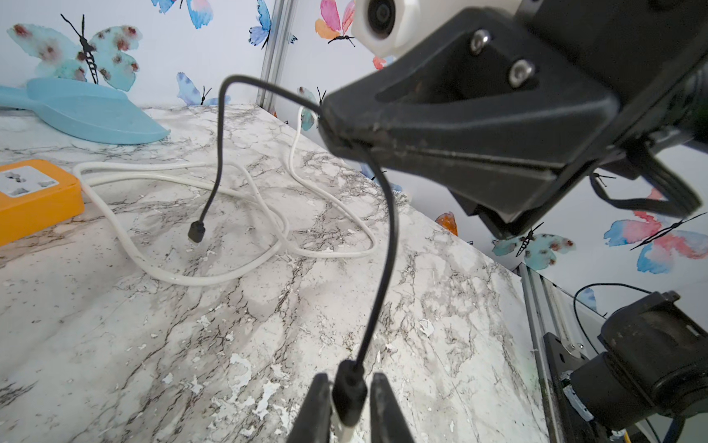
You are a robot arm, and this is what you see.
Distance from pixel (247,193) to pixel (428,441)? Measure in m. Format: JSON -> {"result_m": 0.353}
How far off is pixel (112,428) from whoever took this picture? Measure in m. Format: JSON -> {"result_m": 0.165}
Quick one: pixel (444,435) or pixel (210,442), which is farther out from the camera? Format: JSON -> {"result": "pixel (444,435)"}
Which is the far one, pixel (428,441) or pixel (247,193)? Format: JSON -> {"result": "pixel (247,193)"}
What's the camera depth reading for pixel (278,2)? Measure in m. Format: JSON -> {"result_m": 0.621}
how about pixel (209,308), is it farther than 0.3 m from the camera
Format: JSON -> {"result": false}
